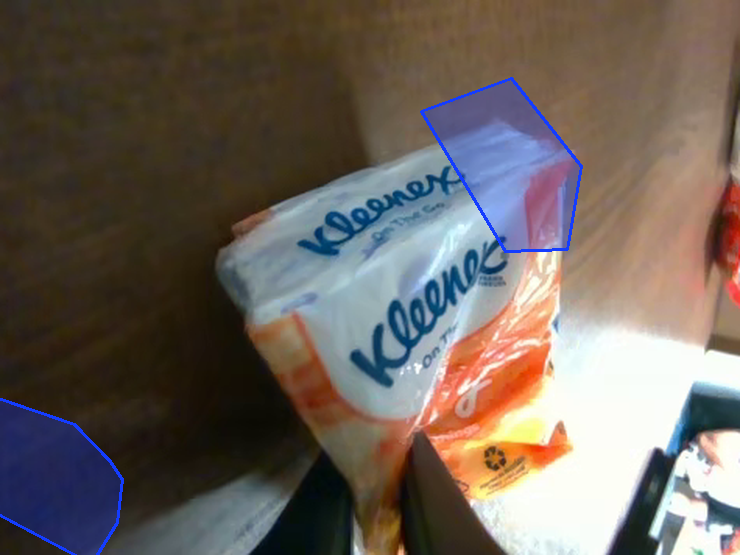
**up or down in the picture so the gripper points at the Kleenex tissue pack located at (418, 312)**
up

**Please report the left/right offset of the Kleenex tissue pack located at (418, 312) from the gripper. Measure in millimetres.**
right: 7

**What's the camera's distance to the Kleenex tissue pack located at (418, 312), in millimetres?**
79

